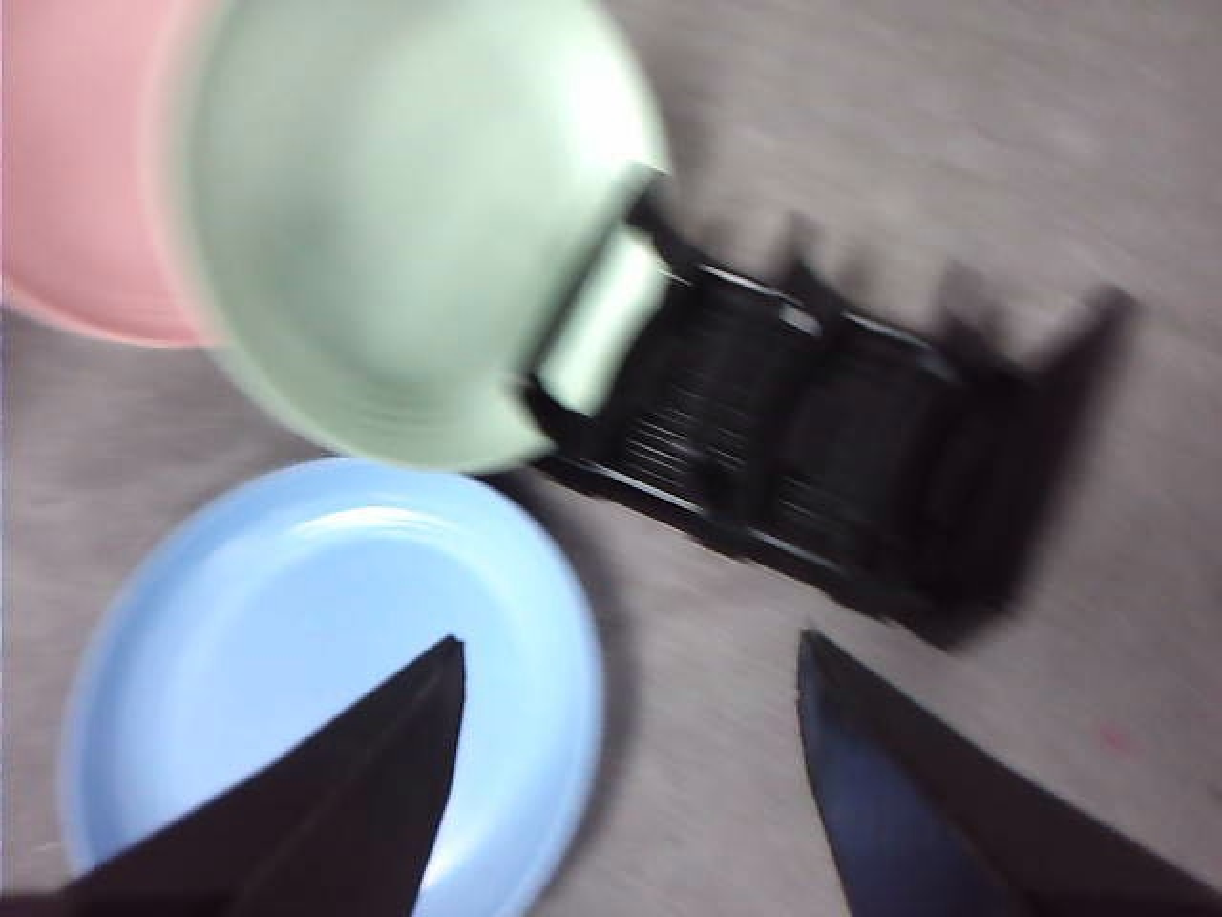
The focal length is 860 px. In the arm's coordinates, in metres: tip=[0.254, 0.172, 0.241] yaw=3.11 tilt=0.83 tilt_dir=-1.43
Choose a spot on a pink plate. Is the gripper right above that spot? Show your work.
Pink plate: at (86, 65)
Spot straight below the gripper: (731, 787)
Gap right in the image: about -0.247 m
Gap up in the image: about 0.273 m
Image right, in the arm's axes = (cos(yaw), sin(yaw)) = (cos(3.11), sin(3.11)) = (-1.000, 0.032)
Image up, in the arm's axes = (-sin(yaw), cos(yaw)) = (-0.032, -1.000)
Move = gap right * image right + gap up * image up = -0.247 * (-1.000, 0.032) + 0.273 * (-0.032, -1.000) = (0.238, -0.281) m
New position = tip + move = (0.254, 0.172) + (0.238, -0.281) = (0.492, -0.109) m
Length of the move = sqrt(0.238^2 + (-0.281)^2) = 0.368 m
Lined up (within 0.02 m)? 0.368 >= 0.02, so no
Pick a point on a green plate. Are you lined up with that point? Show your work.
Green plate: at (401, 172)
Spot straight below the gripper: (731, 787)
Gap right in the image: about -0.107 m
Gap up in the image: about 0.208 m
Image right, in the arm's axes = (cos(yaw), sin(yaw)) = (cos(3.11), sin(3.11)) = (-1.000, 0.032)
Image up, in the arm's axes = (-sin(yaw), cos(yaw)) = (-0.032, -1.000)
Move = gap right * image right + gap up * image up = -0.107 * (-1.000, 0.032) + 0.208 * (-0.032, -1.000) = (0.100, -0.211) m
New position = tip + move = (0.254, 0.172) + (0.100, -0.211) = (0.354, -0.039) m
Length of the move = sqrt(0.100^2 + (-0.211)^2) = 0.233 m
Lined up (within 0.02 m)? 0.233 >= 0.02, so no
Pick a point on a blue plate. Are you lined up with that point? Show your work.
Blue plate: at (333, 568)
Spot straight below the gripper: (731, 787)
Gap right in the image: about -0.161 m
Gap up in the image: about 0.086 m
Image right, in the arm's axes = (cos(yaw), sin(yaw)) = (cos(3.11), sin(3.11)) = (-1.000, 0.032)
Image up, in the arm's axes = (-sin(yaw), cos(yaw)) = (-0.032, -1.000)
Move = gap right * image right + gap up * image up = -0.161 * (-1.000, 0.032) + 0.086 * (-0.032, -1.000) = (0.158, -0.091) m
New position = tip + move = (0.254, 0.172) + (0.158, -0.091) = (0.412, 0.081) m
Length of the move = sqrt(0.158^2 + (-0.091)^2) = 0.182 m
Lined up (within 0.02 m)? 0.182 >= 0.02, so no
